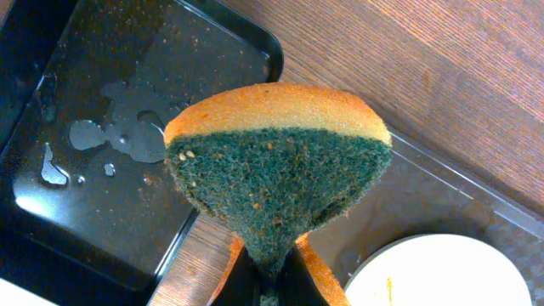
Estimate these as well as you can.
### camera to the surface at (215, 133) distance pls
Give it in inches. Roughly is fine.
3 inches, roughly.

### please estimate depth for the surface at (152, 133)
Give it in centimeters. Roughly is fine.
Approximately 25 centimeters.

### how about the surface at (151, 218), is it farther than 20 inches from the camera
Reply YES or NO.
NO

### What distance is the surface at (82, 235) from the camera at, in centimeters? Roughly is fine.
25 centimeters, roughly.

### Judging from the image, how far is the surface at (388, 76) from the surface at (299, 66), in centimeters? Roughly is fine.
My estimate is 8 centimeters.

